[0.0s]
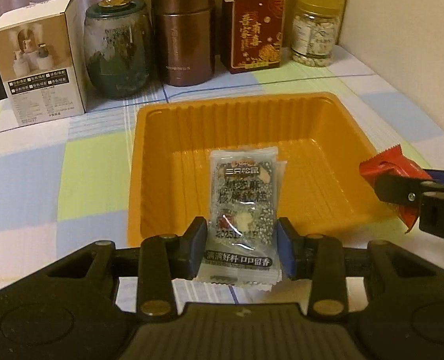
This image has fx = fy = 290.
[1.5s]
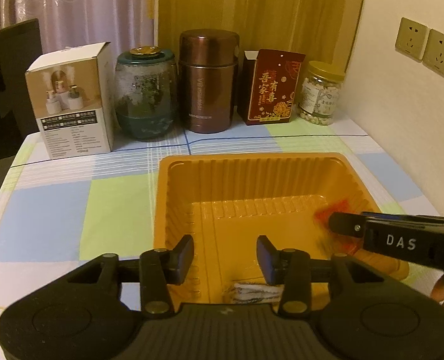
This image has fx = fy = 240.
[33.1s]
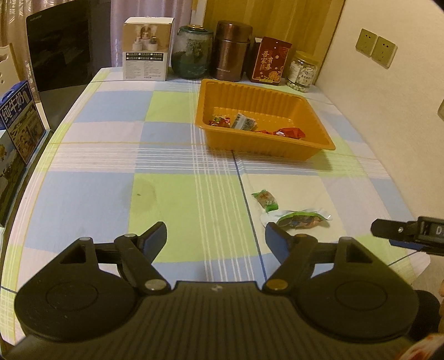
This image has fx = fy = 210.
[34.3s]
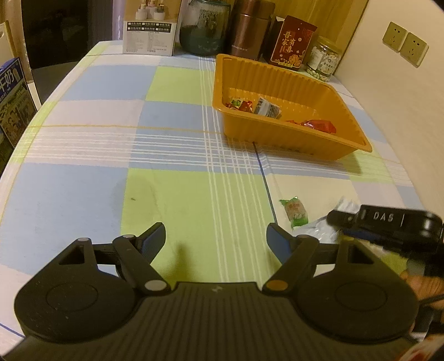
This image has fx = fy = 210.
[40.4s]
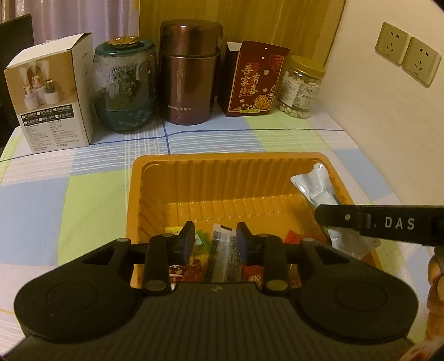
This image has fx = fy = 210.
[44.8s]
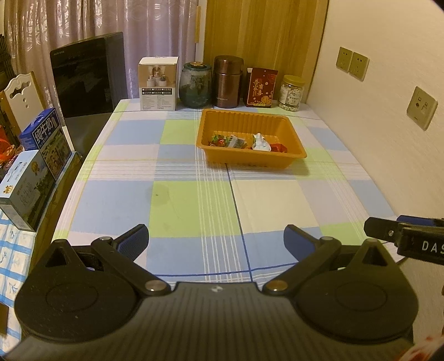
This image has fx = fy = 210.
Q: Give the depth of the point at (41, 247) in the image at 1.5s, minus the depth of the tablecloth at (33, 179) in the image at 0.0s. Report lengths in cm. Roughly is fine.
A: -11 centimetres
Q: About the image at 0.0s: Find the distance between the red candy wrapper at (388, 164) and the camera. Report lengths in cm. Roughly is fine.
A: 19 centimetres
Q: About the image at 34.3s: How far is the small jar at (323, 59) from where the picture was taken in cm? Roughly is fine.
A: 52 centimetres
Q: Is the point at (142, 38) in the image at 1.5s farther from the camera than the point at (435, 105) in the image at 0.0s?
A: yes
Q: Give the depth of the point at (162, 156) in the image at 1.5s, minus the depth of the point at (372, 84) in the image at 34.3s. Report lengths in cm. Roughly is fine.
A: -9 centimetres
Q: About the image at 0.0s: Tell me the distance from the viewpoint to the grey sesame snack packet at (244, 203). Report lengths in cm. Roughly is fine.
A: 16 centimetres
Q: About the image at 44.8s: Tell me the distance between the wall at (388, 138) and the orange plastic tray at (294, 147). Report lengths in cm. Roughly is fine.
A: 32 centimetres
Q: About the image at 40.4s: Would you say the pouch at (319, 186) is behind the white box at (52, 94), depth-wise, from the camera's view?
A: no
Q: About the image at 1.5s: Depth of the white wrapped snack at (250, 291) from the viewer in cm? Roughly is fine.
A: 16 centimetres
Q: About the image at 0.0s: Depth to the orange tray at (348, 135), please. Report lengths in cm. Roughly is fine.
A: 35 centimetres
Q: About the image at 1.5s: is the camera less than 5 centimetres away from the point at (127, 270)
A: no
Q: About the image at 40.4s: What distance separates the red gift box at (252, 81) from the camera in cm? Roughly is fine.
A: 38 centimetres
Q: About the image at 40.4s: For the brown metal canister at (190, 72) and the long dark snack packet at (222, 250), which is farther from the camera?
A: the brown metal canister
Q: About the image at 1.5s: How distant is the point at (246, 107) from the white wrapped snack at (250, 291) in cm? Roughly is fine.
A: 39 centimetres
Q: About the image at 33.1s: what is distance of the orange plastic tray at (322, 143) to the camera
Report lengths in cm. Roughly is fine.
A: 39 centimetres
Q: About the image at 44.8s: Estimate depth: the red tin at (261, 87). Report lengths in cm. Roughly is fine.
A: 74 centimetres
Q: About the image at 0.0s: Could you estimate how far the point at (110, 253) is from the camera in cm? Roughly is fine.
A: 9 centimetres
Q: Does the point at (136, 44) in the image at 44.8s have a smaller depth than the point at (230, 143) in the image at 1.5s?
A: no
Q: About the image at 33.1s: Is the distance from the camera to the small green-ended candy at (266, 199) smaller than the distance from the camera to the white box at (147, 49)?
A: yes
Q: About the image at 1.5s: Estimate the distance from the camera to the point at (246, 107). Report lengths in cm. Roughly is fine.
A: 47 centimetres
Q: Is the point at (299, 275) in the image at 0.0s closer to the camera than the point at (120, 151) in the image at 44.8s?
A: yes
